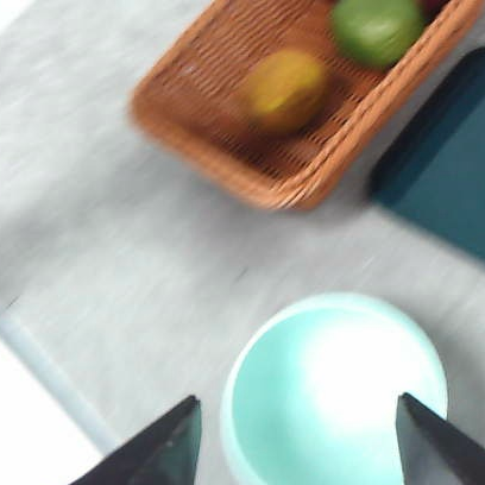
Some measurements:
In the approach direction, what's the distance between the fingertips and the wicker basket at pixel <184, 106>?
(A) 20.6 in
(B) 28.8 in
(C) 40.3 in
(D) 14.7 in

D

How far ahead of the fingertips, along the gripper's axis, is the green fruit at pixel <375, 30>?
(A) 22.2 in
(B) 12.5 in

B

Could you work out how far sideways the hand needs to shift to line up with the green fruit at pixel <375, 30>?
(A) right: 2.2 in
(B) left: 2.2 in

A

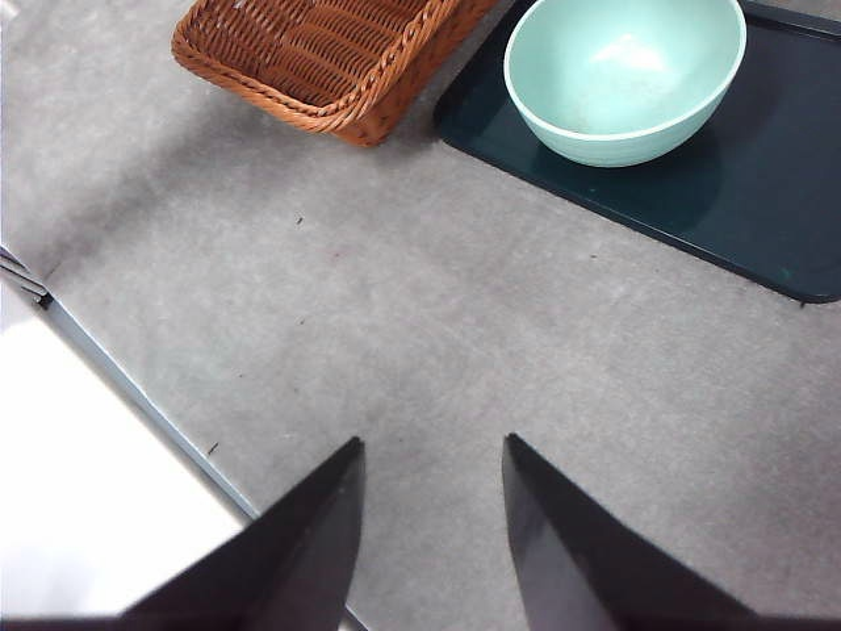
In the approach direction, what's the distance between the fingertips and the bowl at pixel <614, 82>?
(A) 11.3 in
(B) 20.9 in

A

How far ahead of the fingertips, along the gripper's axis, is the basket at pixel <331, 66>?
(A) 14.8 in
(B) 7.5 in
(C) 29.4 in
(D) 3.8 in

A

Could you work out how far sideways the hand needs to shift to line up with the bowl?
(A) left: 4.4 in
(B) right: 4.4 in

B

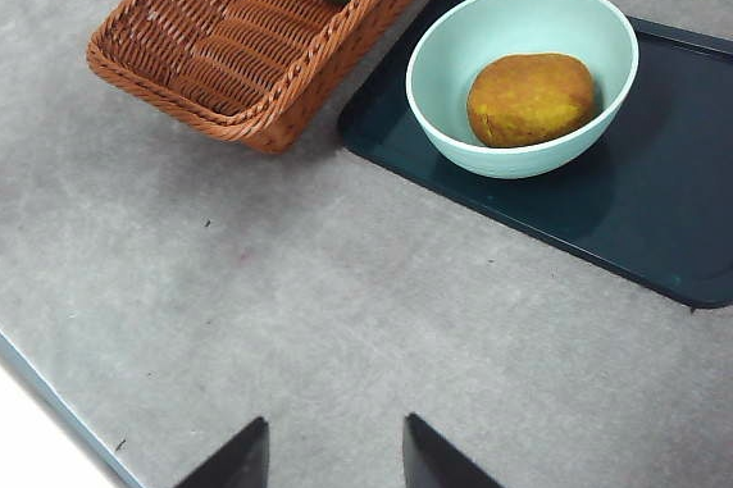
In the approach direction, what's the distance between the fingertips and the dark teal rectangular tray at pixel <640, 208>?
(A) 17.2 in
(B) 2.0 in
(C) 4.0 in
(D) 8.3 in

D

How far ahead of the fingertips, along the gripper's axis, is the bowl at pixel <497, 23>?
(A) 22.4 in
(B) 11.5 in
(C) 43.5 in

B

Could you work out how far sideways the hand needs to shift to line up with the dark teal rectangular tray?
(A) right: 6.6 in
(B) left: 6.6 in

A

